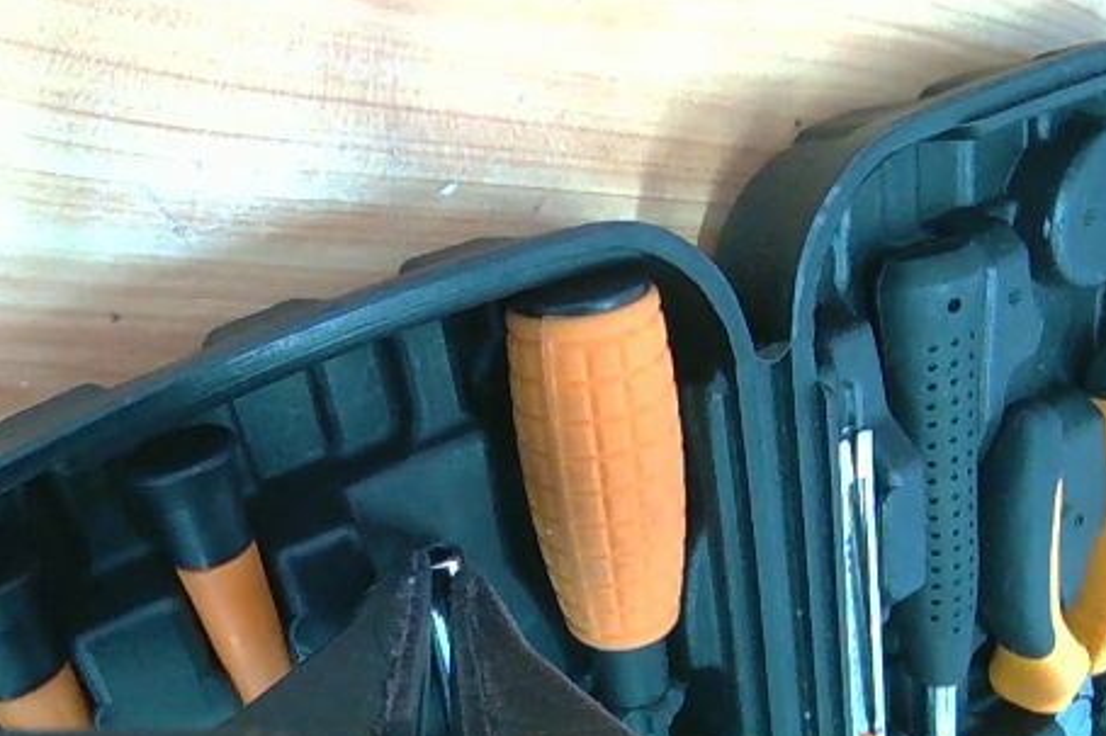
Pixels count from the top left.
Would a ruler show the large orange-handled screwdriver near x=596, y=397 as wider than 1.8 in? Nope
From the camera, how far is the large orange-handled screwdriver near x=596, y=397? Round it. 6 in
